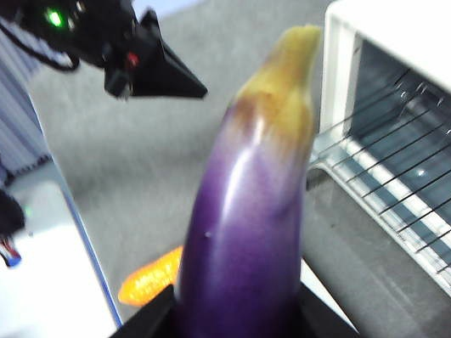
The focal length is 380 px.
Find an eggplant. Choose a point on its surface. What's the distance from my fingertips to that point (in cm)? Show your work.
Where the fingertips would meet: at (234, 294), depth ~ 12.3 cm
Eggplant: at (245, 246), depth ~ 8.6 cm
Ahead = object depth - fingertip depth = 8.6 - 12.3 = -3.7 cm
Right of the fingertips ~ 0.2 cm
Down from the fingertips ~ -2.0 cm
Total distance = sqrt(ahead**2 + right**2 + down**2) = sqrt((-3.7)**2 + 0.2**2 + (-2.0)**2) = 4.2 cm
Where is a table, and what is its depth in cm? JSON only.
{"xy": [149, 162], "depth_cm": 53.8}
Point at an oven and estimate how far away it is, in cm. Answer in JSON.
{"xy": [428, 51], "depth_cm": 28.1}
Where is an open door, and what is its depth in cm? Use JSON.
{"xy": [377, 281], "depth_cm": 39.8}
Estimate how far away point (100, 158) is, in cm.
55.5
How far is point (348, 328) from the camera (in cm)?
9.1
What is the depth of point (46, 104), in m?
0.646
